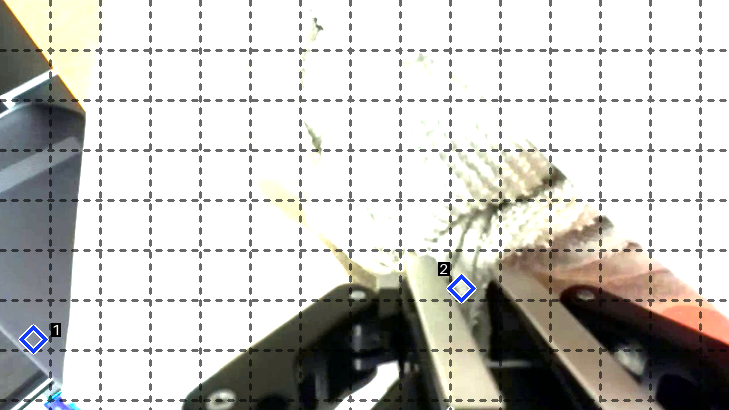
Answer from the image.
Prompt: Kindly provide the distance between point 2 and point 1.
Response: Approximately 0.809 metres.

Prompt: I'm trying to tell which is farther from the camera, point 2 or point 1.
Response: Point 1.

